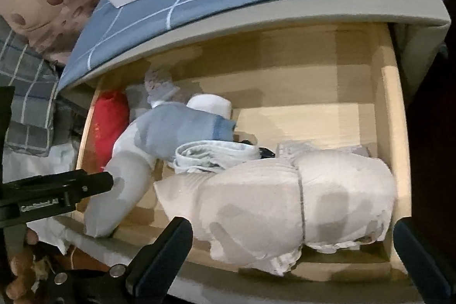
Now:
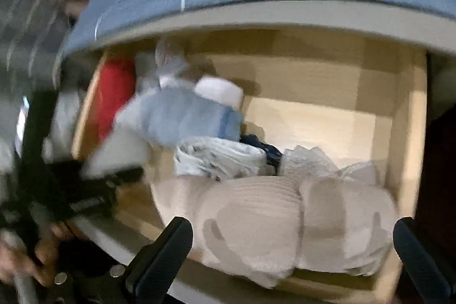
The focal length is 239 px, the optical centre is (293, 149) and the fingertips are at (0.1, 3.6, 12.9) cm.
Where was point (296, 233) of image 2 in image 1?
[297, 215]
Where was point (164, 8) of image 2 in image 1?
[152, 28]
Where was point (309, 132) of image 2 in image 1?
[299, 130]
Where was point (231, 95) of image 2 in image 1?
[221, 106]
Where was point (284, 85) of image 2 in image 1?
[269, 93]
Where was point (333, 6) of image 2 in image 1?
[296, 1]
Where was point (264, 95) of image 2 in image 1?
[252, 105]
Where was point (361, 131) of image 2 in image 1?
[347, 120]
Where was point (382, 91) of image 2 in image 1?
[360, 81]
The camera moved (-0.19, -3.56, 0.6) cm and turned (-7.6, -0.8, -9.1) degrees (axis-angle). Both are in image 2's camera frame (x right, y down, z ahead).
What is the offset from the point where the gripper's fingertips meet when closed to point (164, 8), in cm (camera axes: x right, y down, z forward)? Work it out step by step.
Match in image 1: (152, 28)
Lens distortion: too large to triangulate
Estimated depth ≈ 14.8 cm
Right of the camera ≈ -10.4 cm
Down from the camera ≈ -11.4 cm
From the fingertips = (right, down, depth) - fingertips = (-10.4, -11.4, 14.8) - (0.1, 3.6, 12.9) = (-10.5, -15.0, 1.9) cm
Between the fingers? no
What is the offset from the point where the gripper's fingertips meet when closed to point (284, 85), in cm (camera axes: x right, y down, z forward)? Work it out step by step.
Match in image 1: (269, 93)
Lens distortion: small
Without the rotation = (269, 93) rotated by (7.6, 0.8, 9.1) degrees = (284, 55)
Parallax in y = 55 - 85 = -30 px
Pixels from centre = 55 - 149 = -94 px
Depth = (focal length × move down - pixels from centre × move ahead) / parallax = (239 × (-3.56) - (-94) × 0.6) / (-30) = (-850.84 - (-56.4)) / (-30) = -794.44 / (-30) = 26.5 cm
Right of the camera = (x - centre x) × depth / focal length = (284 - 293) × 26.5 / 239 = -1.0 cm
Down from the camera = (y - centre y) × depth / focal length = (85 - 149) × 26.5 / 239 = -7.1 cm
From the fingertips = (right, down, depth) - fingertips = (-1.0, -7.1, 26.5) - (0.1, 3.6, 12.9) = (-1.1, -10.7, 13.6) cm
Between the fingers? no
